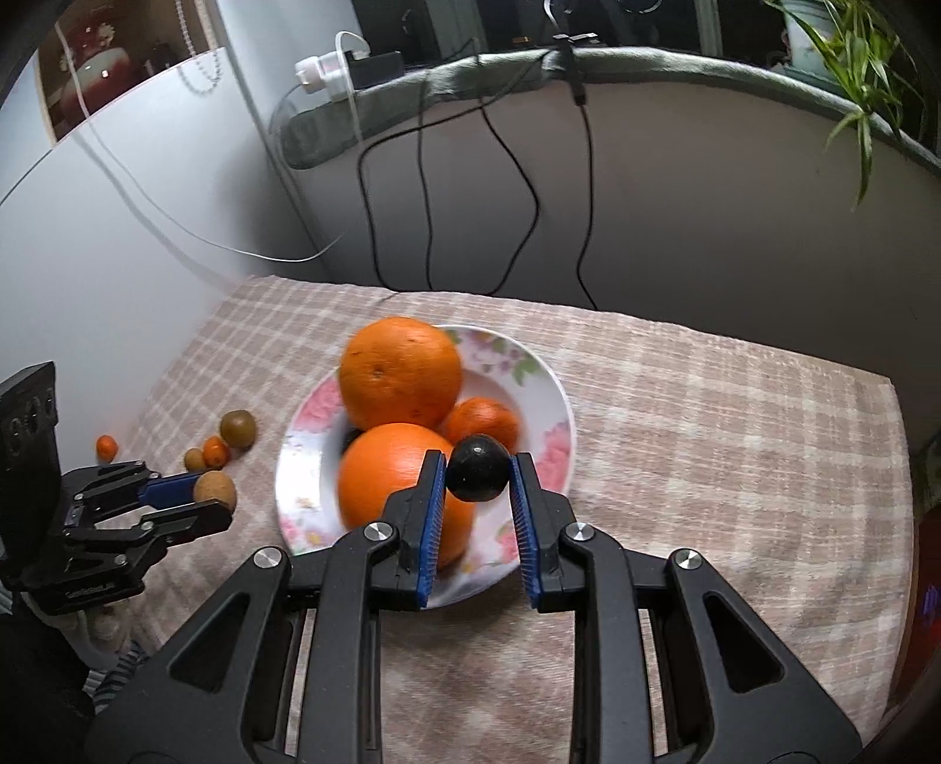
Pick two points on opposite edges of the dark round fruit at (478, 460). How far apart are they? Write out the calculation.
Physical span ≈ 2.3 cm
Edges: (478, 434), (478, 502)
Span in the image = 502 − 434 = 68 px
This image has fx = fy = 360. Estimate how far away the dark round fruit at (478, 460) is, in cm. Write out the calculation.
Depth = focal length × physical span ÷ span in the image = 360 × 2.3 ÷ 68 = 12.2 cm
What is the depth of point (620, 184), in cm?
29.7
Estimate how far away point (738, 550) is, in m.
0.135
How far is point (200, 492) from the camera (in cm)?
14.5
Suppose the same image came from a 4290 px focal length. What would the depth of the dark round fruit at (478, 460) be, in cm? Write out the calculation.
Depth = focal length × physical span ÷ span in the image = 4290 × 2.3 ÷ 68 = 145.1 cm
